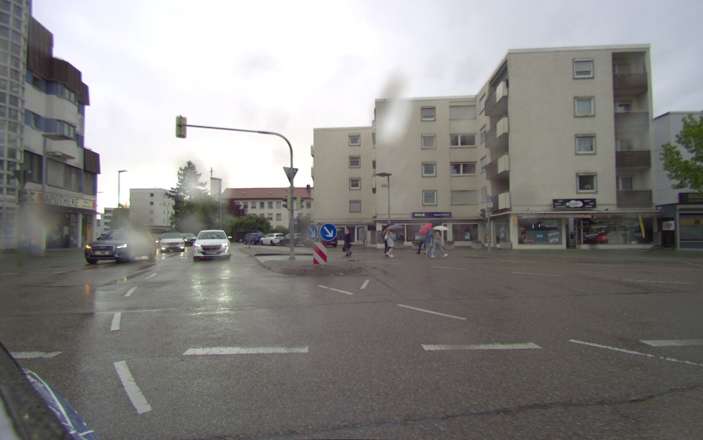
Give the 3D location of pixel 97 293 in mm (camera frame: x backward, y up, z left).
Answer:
(-8026, -1596, 5463)

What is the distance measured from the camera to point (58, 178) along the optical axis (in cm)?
2994

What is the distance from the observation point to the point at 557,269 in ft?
39.1

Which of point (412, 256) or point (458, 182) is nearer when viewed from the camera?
point (412, 256)

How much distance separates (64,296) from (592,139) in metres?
32.0

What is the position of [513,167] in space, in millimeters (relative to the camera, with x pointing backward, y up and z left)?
(-26865, 3646, -12334)

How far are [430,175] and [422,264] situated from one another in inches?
928

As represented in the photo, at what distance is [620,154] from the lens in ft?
86.5

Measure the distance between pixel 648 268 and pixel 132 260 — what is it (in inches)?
783

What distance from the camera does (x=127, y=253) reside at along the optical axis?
16441mm

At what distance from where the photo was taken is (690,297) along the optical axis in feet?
24.4

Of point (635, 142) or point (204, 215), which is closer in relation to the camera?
point (635, 142)

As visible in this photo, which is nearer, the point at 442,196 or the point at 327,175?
the point at 442,196

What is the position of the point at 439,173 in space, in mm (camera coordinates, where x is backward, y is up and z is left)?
(-36096, 4365, -9236)

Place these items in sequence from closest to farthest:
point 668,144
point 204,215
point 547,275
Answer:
point 547,275, point 668,144, point 204,215

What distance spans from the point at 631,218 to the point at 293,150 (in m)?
24.7

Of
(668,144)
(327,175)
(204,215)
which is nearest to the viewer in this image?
(668,144)

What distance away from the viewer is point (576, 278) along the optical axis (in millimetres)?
9823

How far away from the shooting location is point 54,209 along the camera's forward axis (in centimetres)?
3064

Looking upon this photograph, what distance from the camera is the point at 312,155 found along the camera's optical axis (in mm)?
48032

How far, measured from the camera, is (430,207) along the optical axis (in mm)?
36075

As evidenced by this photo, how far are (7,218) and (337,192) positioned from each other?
31.1 meters

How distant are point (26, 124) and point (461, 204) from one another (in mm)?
35962
